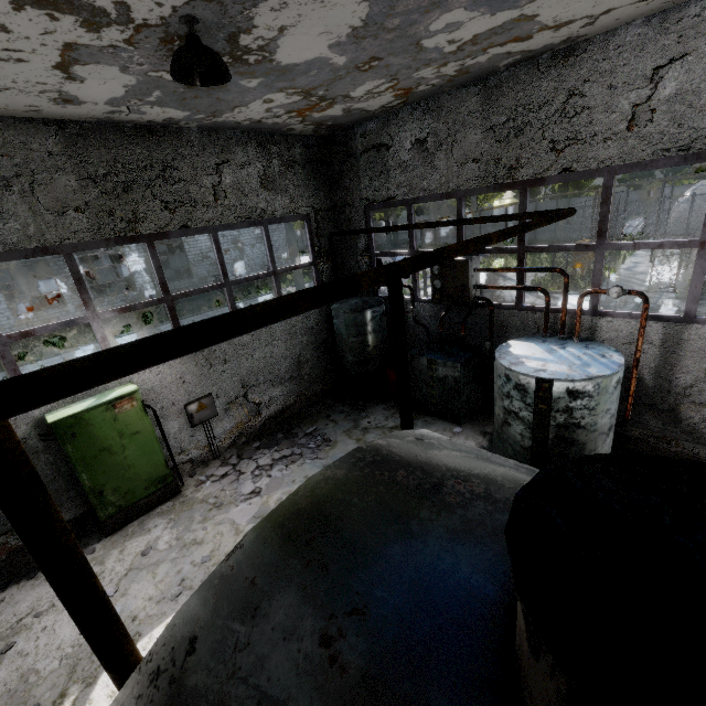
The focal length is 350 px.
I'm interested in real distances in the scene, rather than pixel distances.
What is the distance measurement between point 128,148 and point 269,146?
302cm

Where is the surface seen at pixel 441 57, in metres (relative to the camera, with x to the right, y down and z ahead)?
(1.32, -4.40, 5.27)

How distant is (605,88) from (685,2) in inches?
41.8

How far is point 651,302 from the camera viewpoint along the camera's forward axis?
14.7 metres

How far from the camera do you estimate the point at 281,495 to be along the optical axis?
22.8ft

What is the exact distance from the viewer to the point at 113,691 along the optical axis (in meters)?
4.26

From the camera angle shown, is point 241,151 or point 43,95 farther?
point 241,151

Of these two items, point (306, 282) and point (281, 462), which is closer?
point (281, 462)

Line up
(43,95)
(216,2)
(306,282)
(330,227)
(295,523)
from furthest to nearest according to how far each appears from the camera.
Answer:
(306,282), (330,227), (43,95), (216,2), (295,523)

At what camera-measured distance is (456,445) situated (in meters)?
2.22

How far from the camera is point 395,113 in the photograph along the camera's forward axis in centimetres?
775

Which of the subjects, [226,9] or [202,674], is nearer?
[202,674]

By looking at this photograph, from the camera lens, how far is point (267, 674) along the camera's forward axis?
1.10 metres

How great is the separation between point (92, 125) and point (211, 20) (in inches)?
146

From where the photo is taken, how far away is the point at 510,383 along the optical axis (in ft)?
20.1

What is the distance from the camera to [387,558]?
51.4 inches

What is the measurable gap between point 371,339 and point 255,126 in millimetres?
5405

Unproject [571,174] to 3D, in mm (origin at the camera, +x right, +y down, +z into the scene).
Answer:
(3749, -3050, 6043)

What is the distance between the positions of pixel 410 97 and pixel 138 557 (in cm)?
985

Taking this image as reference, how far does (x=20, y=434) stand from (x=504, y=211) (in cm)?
4138

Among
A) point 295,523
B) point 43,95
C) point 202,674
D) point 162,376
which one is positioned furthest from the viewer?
point 162,376

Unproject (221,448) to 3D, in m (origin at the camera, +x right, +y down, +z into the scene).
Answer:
(-3.17, 2.29, 8.48)

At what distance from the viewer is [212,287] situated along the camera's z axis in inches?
305
